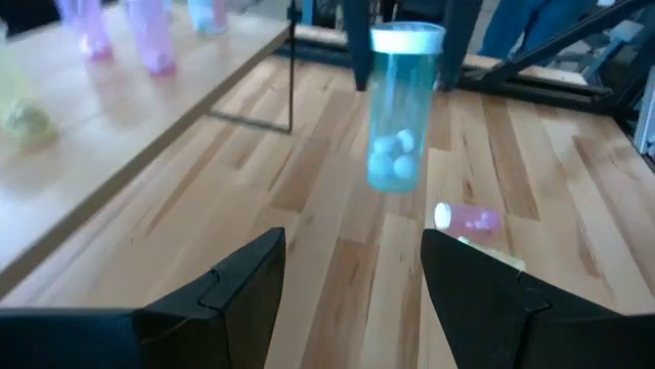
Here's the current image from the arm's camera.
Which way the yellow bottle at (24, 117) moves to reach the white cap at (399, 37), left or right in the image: right.
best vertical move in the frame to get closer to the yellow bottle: up
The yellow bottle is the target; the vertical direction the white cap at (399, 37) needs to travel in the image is down.
